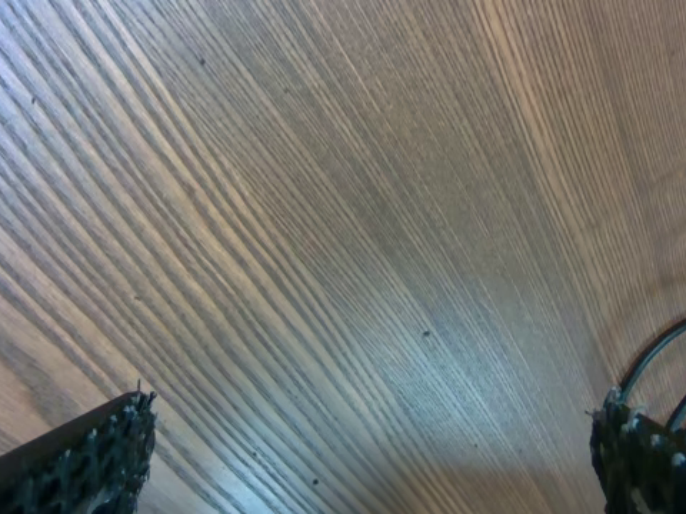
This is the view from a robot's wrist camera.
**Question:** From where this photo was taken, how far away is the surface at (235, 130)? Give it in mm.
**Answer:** 189 mm.

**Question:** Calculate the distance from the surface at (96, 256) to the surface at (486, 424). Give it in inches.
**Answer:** 9.1 in.

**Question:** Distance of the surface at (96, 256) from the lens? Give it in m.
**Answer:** 0.197 m.

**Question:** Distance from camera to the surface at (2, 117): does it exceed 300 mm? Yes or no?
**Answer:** No.

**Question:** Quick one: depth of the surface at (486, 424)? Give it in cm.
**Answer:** 27.9 cm.

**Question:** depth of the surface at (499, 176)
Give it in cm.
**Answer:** 21.9 cm.

